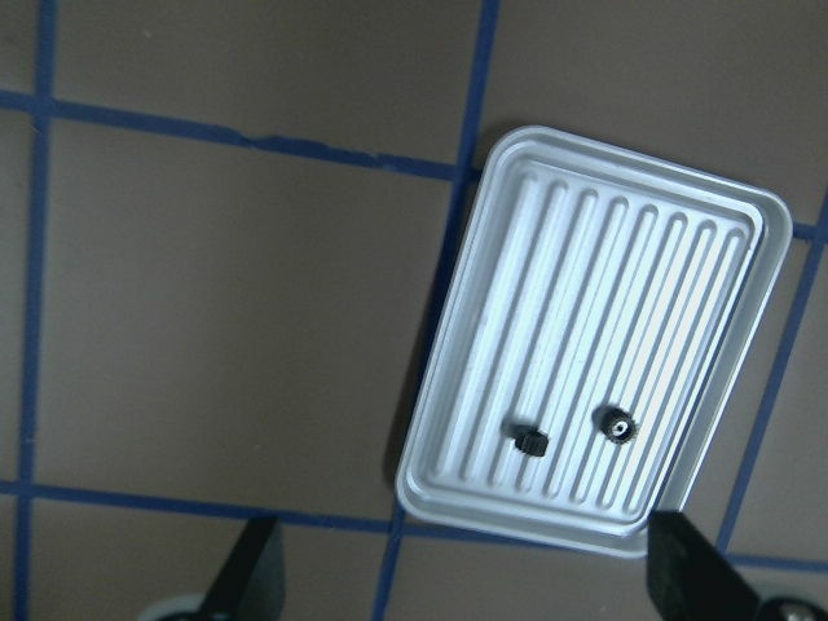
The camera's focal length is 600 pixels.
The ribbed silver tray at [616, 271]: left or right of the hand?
It's right for the ribbed silver tray at [616, 271].

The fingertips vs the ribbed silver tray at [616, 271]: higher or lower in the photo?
In the photo, the fingertips appear lower than the ribbed silver tray at [616, 271].

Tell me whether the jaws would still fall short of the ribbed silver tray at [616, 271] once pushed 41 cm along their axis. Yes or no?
No

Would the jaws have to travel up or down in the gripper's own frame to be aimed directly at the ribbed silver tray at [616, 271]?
Move the gripper up.

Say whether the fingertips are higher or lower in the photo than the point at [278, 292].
In the photo, the fingertips appear lower than the point at [278, 292].

